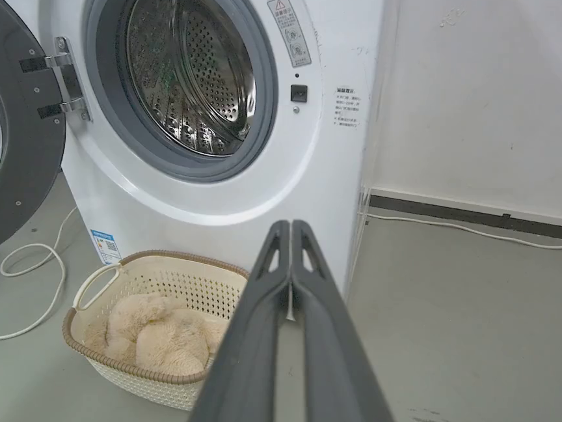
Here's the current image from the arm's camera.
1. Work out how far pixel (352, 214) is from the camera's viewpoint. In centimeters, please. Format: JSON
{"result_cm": 47.3}
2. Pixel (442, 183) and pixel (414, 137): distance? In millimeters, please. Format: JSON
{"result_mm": 171}
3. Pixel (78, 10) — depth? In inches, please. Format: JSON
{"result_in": 18.9}
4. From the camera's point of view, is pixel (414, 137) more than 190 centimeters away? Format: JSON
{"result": false}
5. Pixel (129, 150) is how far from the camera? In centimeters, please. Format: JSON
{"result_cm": 59.4}
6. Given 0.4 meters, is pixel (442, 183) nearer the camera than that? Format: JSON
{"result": false}
